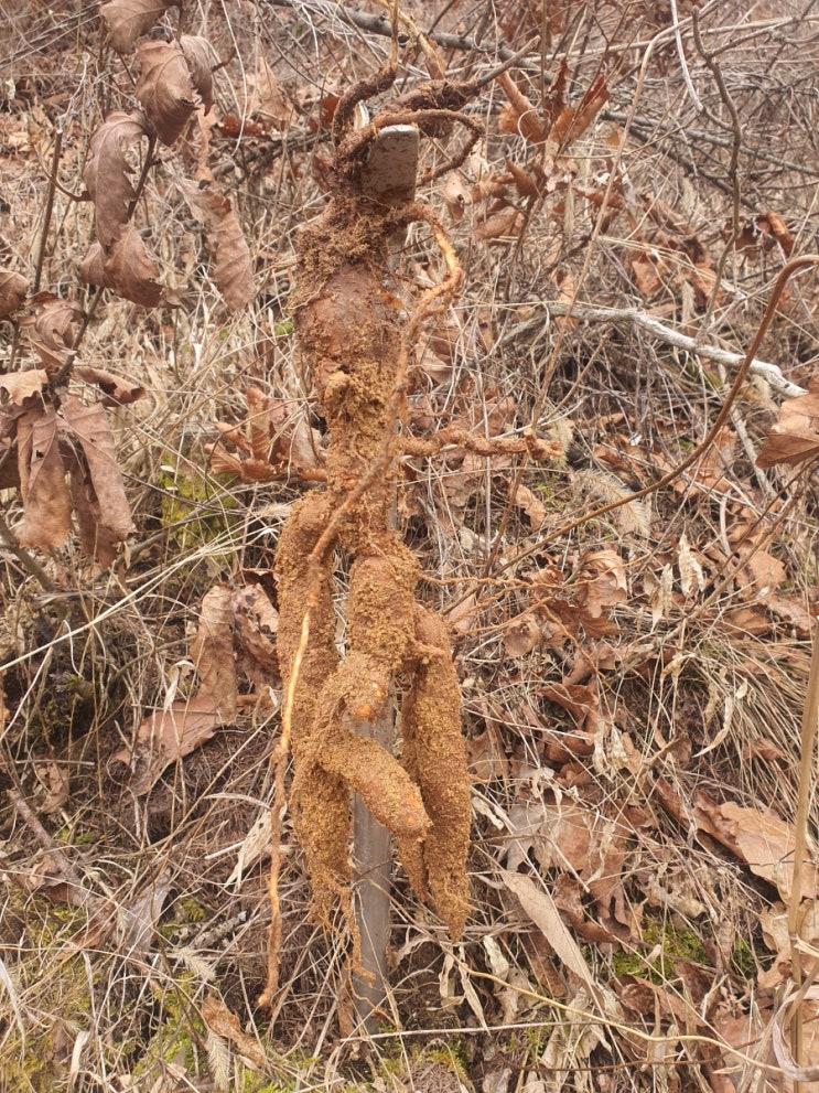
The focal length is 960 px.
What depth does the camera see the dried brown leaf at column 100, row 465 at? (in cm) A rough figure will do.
66

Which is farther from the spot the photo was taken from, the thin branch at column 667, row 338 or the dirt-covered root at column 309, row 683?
thin branch

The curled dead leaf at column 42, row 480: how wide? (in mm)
30

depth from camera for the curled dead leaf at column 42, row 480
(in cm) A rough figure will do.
65

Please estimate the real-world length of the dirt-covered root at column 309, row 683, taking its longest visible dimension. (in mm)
238

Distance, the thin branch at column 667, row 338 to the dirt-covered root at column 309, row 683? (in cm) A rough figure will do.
46

